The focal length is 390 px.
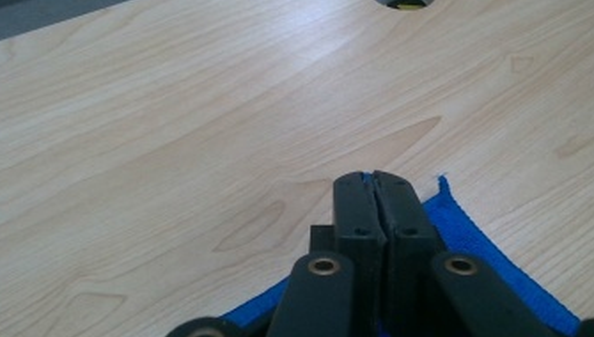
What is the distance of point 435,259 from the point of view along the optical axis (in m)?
0.071

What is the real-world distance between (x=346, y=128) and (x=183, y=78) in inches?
3.81

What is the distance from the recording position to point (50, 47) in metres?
0.241

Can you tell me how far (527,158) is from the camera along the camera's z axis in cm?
18.7

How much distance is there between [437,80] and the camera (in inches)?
8.63

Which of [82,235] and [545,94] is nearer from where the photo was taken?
[82,235]

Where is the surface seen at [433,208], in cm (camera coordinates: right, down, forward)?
(6.3, 1.8, 17.2)

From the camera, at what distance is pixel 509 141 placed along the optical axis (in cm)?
19.4

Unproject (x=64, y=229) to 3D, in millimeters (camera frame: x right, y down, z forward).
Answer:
(-100, 27, 173)

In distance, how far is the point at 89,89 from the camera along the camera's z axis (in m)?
0.220

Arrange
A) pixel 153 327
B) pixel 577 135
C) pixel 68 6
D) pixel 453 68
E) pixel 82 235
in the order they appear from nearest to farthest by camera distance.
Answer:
1. pixel 153 327
2. pixel 82 235
3. pixel 577 135
4. pixel 453 68
5. pixel 68 6

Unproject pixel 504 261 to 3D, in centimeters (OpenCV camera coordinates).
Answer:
(8.8, 3.9, 15.4)

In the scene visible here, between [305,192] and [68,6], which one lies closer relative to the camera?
[305,192]

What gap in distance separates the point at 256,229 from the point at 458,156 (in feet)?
0.349

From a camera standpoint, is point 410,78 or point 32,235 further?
point 410,78

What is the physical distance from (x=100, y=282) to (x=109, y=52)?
0.465 feet

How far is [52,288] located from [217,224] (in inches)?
2.66

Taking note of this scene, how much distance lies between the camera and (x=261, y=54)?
0.769 ft

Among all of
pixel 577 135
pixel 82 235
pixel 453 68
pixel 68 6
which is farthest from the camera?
pixel 68 6

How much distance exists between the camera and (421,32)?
0.244 metres

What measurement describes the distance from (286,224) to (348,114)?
0.072 metres

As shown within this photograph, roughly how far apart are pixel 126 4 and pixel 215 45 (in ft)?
0.243

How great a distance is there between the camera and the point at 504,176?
0.181m
